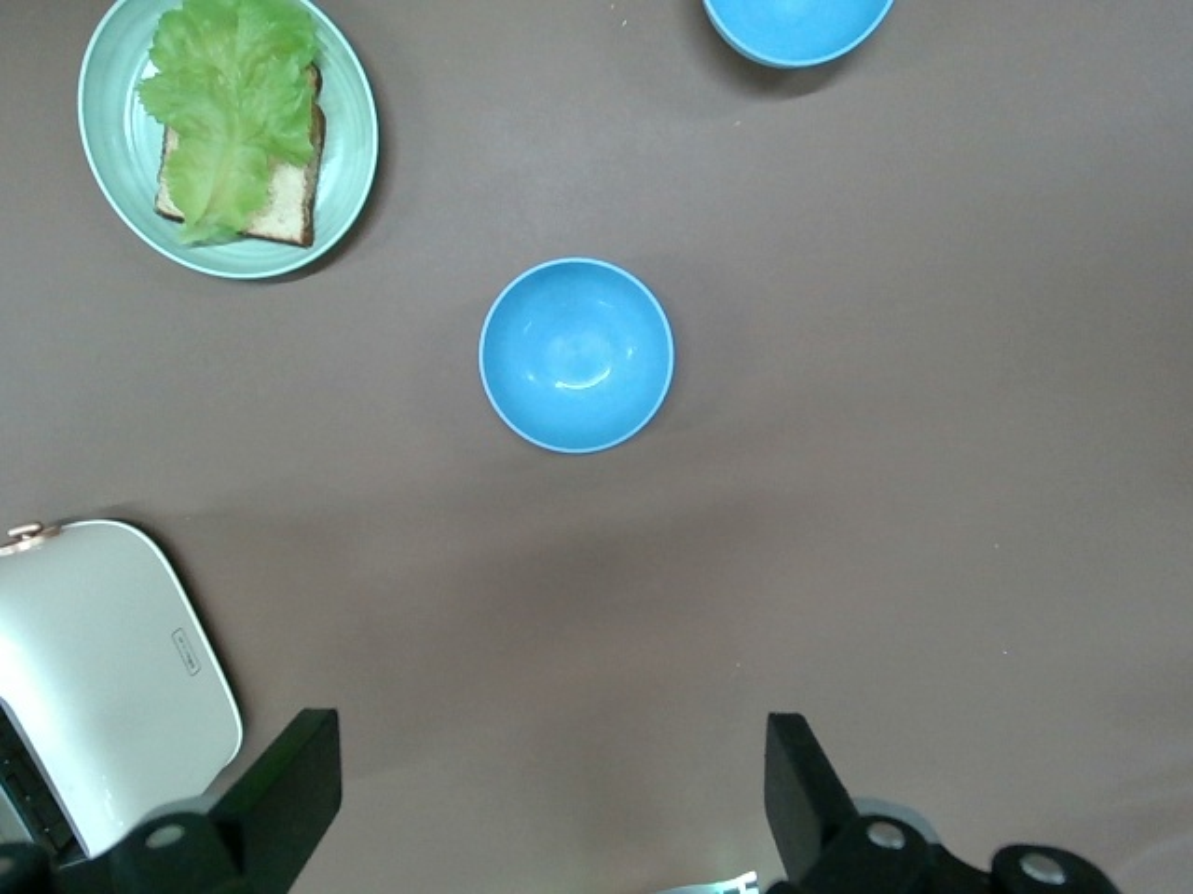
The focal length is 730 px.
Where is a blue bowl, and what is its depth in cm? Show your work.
Pixel: (578, 354)
Edge pixels: (479, 355), (675, 355)
Span in the image = 675 - 479 = 196 px
Physical span ≈ 13.8 cm
Depth = focal length * physical span / span in the image = 730 * 13.8 / 196 = 51.4 cm
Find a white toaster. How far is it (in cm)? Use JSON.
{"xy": [112, 673], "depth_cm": 48.5}
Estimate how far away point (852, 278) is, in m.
0.547
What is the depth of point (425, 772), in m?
0.630
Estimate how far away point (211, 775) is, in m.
0.563
